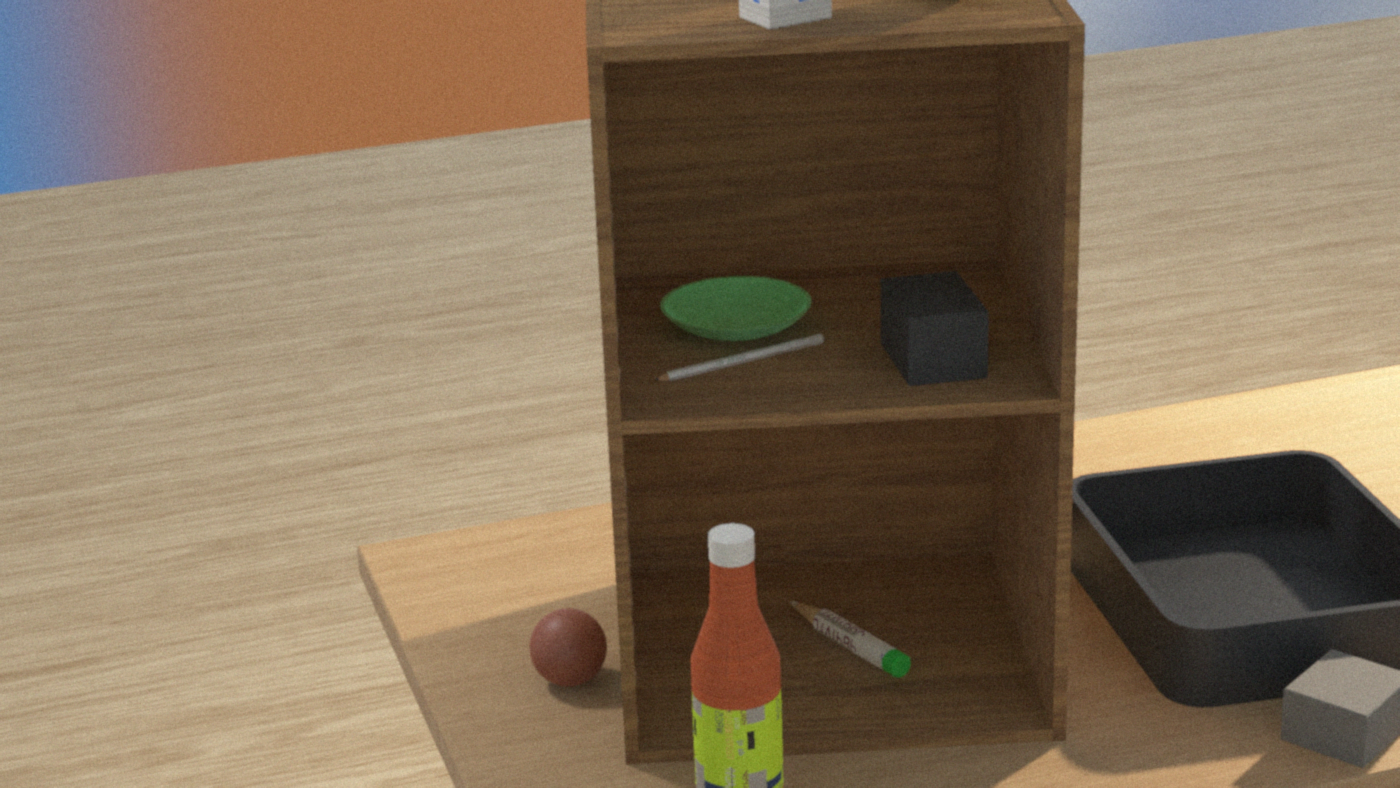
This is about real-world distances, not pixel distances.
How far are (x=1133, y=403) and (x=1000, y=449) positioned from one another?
2.669 meters

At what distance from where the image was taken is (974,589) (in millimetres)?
1987

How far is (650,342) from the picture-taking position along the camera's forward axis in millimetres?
1803

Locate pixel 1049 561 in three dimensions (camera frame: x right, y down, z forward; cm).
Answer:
(25.2, 12.1, 175.9)

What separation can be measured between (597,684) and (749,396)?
0.310 metres

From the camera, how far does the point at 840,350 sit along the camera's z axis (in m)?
1.776

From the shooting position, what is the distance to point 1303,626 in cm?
181.0

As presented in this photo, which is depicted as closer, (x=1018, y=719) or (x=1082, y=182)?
(x=1018, y=719)

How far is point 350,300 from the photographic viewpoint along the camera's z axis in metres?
5.225

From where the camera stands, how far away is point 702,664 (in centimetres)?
161.9

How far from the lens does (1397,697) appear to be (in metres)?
1.757

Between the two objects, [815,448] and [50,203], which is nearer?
[815,448]

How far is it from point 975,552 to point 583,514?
0.356 m

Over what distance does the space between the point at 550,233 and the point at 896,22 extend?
4008 millimetres

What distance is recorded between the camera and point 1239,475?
207.0 cm

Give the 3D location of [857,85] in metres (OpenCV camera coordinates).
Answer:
(0.121, -0.238, 1.880)

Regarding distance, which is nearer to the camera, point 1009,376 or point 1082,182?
point 1009,376
